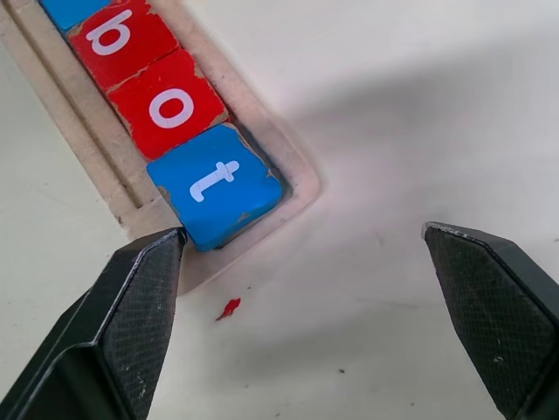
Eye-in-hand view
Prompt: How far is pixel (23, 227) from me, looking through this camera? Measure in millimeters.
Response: Around 115 millimetres.

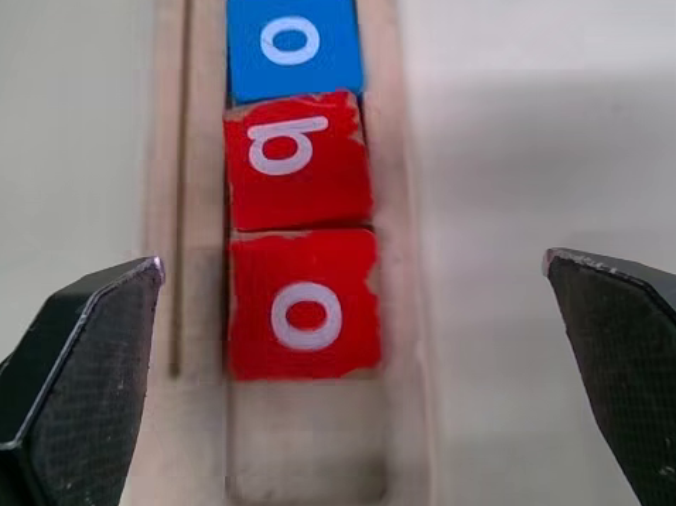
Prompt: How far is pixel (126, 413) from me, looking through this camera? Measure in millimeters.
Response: Around 80 millimetres.

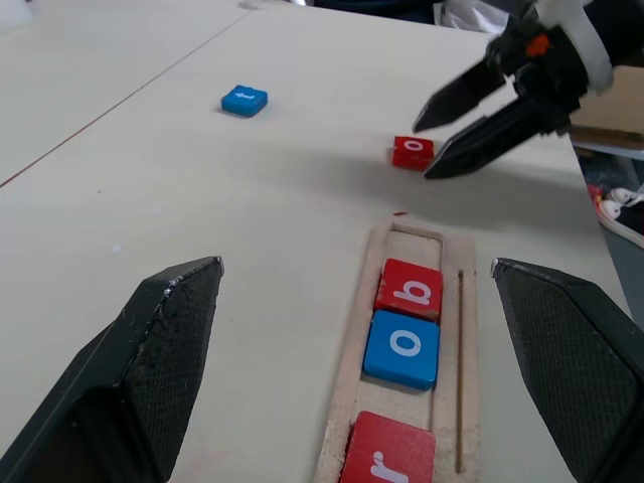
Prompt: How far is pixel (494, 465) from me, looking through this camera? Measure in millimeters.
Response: Around 152 millimetres.

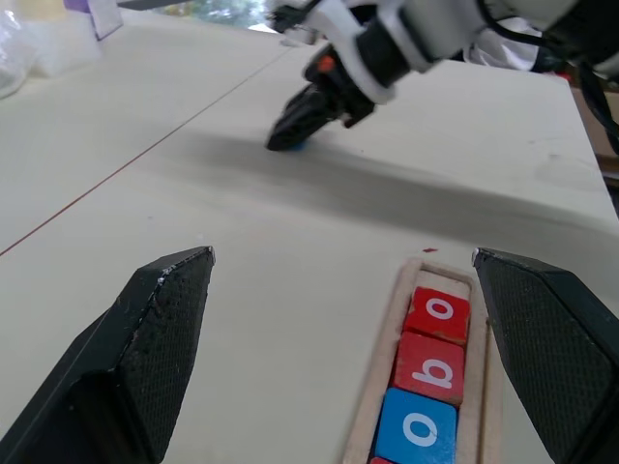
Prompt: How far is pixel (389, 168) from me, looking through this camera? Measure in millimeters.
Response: Around 333 millimetres.

